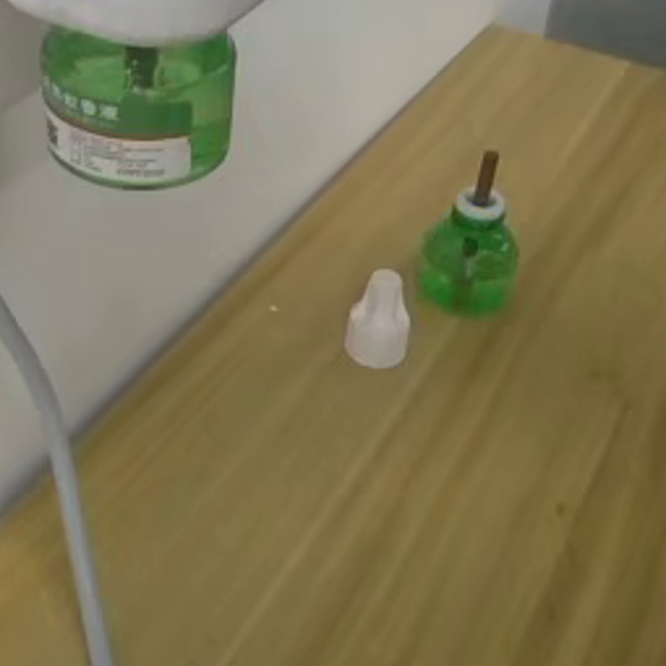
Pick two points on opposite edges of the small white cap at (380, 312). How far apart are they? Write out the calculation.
Actual size ≈ 4.3 cm
Edges: (372, 367), (388, 269)
Size in pixels = √((388 - 372)² + (367 - 269)²) = 99 px
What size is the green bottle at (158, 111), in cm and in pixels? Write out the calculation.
Actual size ≈ 3.8 cm
Edges: (46, 108), (231, 114)
Size in pixels = √((231 - 46)² + (114 - 108)²) = 185 px
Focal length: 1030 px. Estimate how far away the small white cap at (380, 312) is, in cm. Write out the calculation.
Distance = focal length × actual size / size in pixels = 1030 × 4.3 / 99 = 44.7 cm
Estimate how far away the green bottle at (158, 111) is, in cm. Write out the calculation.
Distance = focal length × actual size / size in pixels = 1030 × 3.8 / 185 = 21.2 cm
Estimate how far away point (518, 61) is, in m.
0.658
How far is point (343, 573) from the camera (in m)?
0.357
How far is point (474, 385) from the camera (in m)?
0.428
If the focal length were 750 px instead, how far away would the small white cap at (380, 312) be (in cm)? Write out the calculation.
Distance = focal length × actual size / size in pixels = 750 × 4.3 / 99 = 32.6 cm
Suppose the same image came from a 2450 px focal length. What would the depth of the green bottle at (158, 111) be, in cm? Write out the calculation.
Distance = focal length × actual size / size in pixels = 2450 × 3.8 / 185 = 50.3 cm
